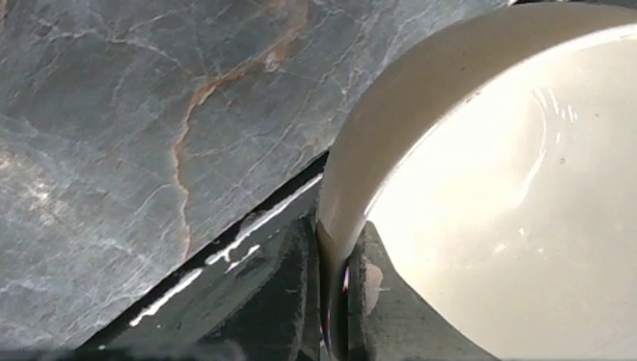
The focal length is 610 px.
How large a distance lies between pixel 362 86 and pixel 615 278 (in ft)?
0.348

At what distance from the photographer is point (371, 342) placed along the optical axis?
78 mm

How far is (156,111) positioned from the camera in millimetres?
189

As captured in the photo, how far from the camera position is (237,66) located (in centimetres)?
19.5

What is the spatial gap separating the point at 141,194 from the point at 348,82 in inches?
3.20

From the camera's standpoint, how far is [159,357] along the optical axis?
0.115ft

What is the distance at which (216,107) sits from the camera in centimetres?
19.8

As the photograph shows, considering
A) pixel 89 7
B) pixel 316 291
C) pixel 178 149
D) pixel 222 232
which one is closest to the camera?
pixel 316 291

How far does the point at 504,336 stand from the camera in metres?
0.176

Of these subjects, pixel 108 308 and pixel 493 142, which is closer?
pixel 493 142

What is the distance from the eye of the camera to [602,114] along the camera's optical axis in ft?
0.545

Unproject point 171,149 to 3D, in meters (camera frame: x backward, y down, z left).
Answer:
(-0.196, -0.010, 0.047)

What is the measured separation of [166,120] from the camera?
19.1cm

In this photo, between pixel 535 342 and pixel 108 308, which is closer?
pixel 535 342

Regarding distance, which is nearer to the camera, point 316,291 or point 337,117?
point 316,291

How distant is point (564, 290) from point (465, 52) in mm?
93

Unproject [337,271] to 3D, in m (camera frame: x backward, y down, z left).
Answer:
(-0.113, 0.017, -0.004)

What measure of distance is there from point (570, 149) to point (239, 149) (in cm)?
10.6

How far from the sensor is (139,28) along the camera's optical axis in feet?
0.576

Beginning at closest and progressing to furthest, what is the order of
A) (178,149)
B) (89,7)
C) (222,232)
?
1. (89,7)
2. (178,149)
3. (222,232)

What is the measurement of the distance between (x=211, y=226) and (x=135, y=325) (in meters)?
0.043

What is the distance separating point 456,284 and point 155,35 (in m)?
0.115

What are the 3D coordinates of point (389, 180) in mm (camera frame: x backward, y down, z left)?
(-108, 0, -13)
